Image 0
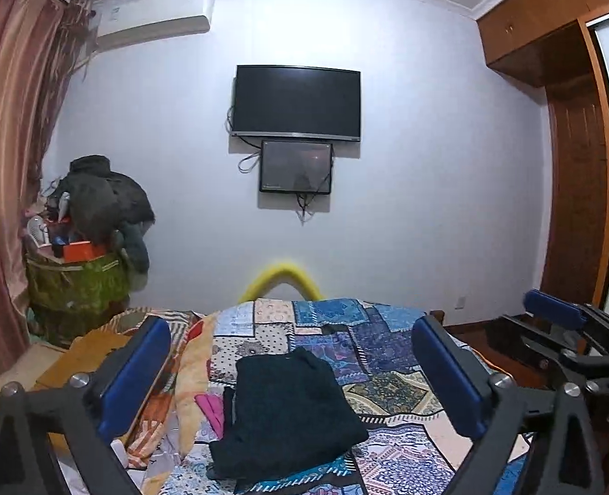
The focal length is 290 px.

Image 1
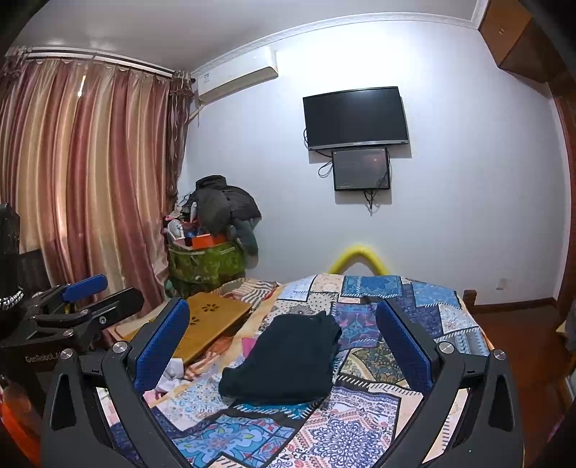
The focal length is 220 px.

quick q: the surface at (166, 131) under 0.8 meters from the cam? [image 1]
no
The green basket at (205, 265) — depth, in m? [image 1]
Roughly 1.63 meters.
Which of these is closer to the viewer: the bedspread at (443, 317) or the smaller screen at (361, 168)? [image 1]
It's the bedspread.
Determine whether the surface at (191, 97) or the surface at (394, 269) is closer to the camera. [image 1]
The surface at (394, 269) is in front.
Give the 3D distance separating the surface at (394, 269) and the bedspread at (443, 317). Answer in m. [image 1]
roughly 0.99 meters
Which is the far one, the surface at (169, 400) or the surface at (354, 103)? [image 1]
The more distant is the surface at (354, 103).
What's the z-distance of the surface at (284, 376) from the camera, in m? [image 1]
Somewhere near 0.40 meters.
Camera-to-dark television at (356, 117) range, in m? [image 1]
The depth is 1.31 meters.
